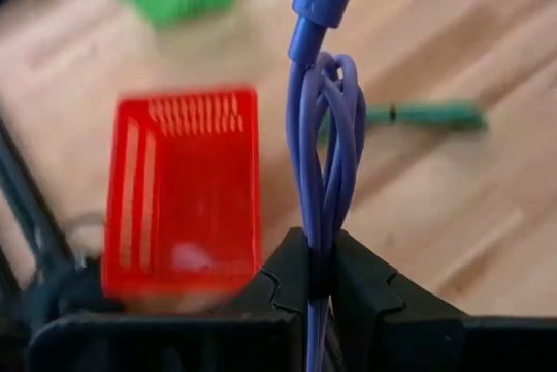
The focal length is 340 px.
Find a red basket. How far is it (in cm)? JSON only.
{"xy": [184, 191], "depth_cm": 30.7}
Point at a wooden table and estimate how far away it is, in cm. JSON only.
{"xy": [529, 186], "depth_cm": 29.5}
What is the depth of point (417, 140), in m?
0.311
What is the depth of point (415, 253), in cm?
28.8
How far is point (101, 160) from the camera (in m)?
0.323
